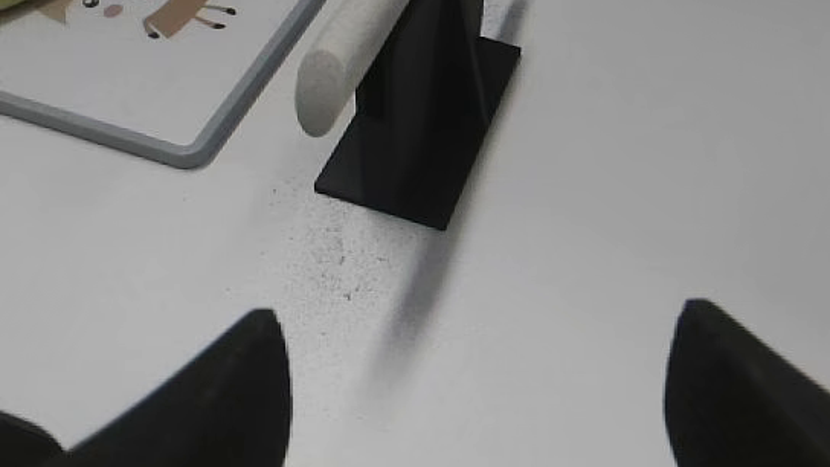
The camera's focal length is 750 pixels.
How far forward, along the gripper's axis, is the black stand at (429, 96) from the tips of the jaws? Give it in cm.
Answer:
About 29.6 cm, forward only.
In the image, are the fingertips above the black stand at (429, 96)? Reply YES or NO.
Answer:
NO.
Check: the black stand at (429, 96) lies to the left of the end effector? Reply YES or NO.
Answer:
YES.
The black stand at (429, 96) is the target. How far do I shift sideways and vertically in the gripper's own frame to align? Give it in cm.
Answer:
It's 2.4 cm left and 3.9 cm down.
